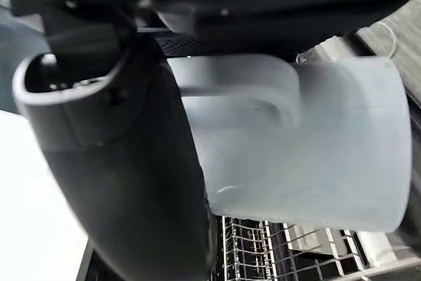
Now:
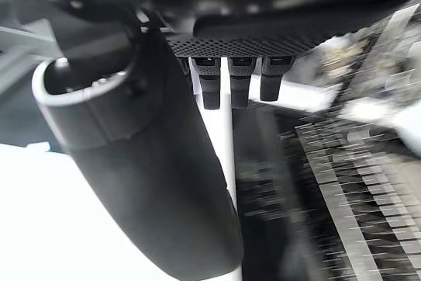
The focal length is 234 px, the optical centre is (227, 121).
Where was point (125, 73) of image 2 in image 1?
moved
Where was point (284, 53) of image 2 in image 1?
on the gripper
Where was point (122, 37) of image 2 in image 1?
on the gripper
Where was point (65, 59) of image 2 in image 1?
on the gripper
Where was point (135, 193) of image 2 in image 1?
on the gripper
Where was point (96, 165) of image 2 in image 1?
on the gripper
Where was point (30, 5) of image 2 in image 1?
on the gripper
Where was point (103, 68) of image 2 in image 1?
on the gripper
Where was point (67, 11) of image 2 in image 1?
on the gripper
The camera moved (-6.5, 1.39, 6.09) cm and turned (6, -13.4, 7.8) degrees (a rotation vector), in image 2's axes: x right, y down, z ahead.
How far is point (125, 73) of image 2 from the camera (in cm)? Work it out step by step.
Match in image 1: it moved, so can't triangulate
Depth by eye: about 5.0 cm
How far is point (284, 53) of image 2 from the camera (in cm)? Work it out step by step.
Match in image 1: it moves with the camera, so can't triangulate
Depth by eye: about 8.4 cm
